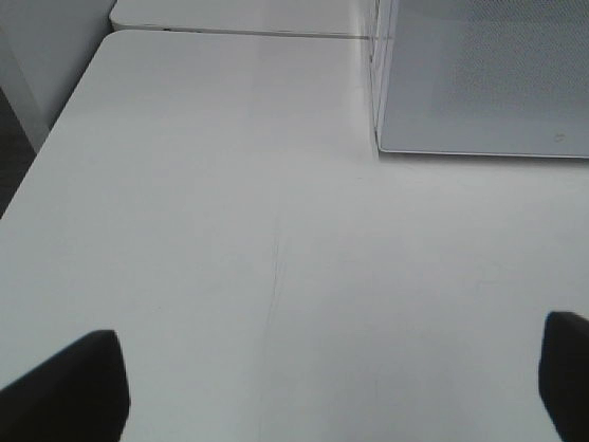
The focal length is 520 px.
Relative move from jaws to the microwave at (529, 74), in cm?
17.6 cm right, 3.7 cm up, 38.0 cm forward
